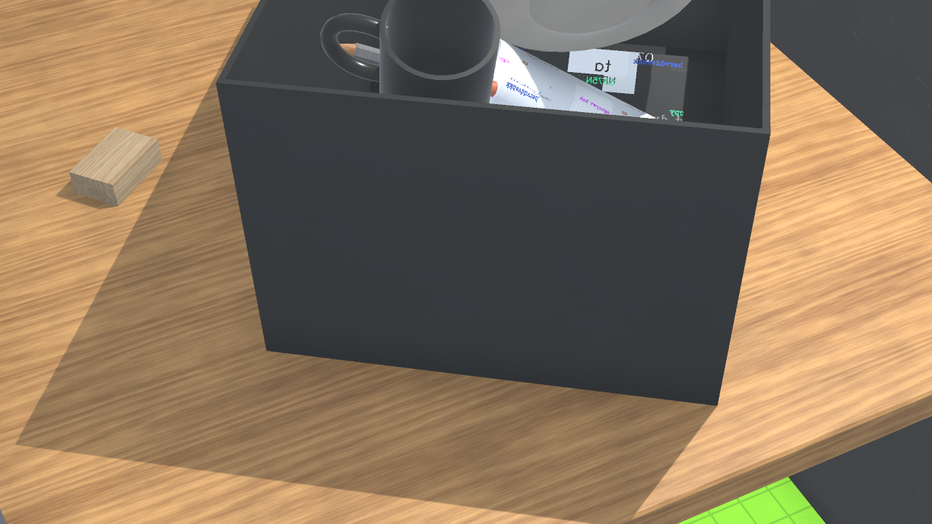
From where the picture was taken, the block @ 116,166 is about 0.947m away.
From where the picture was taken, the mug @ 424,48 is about 0.764m away.
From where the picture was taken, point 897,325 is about 0.845m away.
